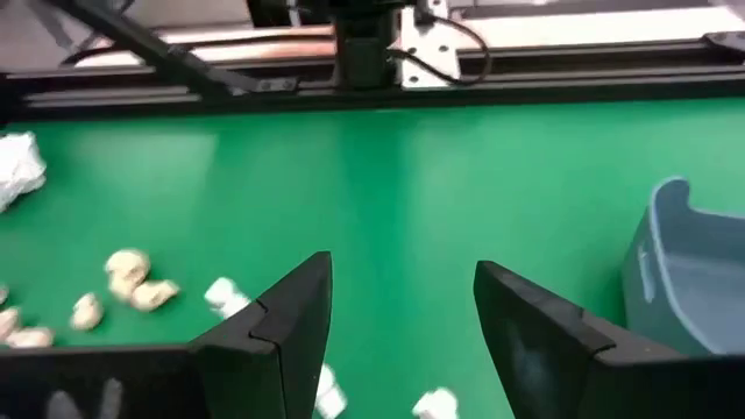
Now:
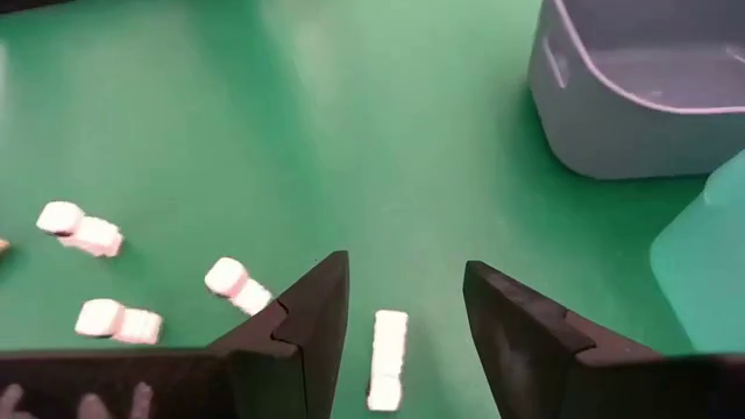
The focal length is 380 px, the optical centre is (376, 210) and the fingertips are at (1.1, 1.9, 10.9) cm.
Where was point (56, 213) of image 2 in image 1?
[217, 288]
